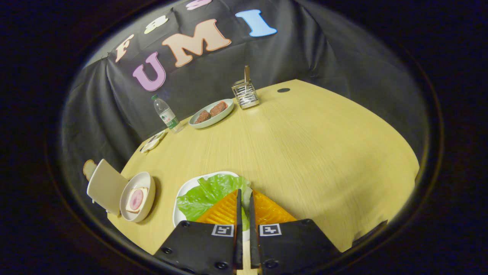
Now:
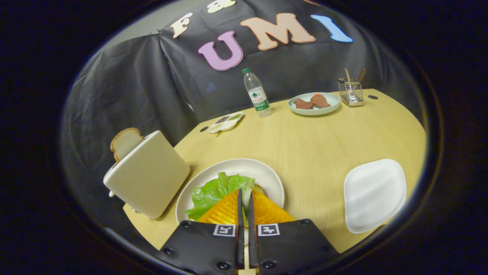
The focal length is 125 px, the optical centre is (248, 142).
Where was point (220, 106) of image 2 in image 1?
[156, 124]
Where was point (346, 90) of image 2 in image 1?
[241, 93]
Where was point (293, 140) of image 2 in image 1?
[179, 154]
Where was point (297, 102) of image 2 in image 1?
[200, 115]
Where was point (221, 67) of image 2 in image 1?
[151, 88]
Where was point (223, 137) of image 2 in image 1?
[148, 155]
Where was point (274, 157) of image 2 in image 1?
[164, 170]
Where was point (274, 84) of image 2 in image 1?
[192, 97]
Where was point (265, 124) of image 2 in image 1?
[173, 141]
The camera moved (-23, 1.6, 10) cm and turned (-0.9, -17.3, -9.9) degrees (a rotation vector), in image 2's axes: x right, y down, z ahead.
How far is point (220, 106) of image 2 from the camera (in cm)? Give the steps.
Match in image 1: (156, 124)
Lens distortion: too large to triangulate
Estimated depth: about 87.9 cm
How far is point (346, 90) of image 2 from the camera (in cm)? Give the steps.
Match in image 1: (241, 93)
Lens distortion: too large to triangulate
Estimated depth: about 31.8 cm
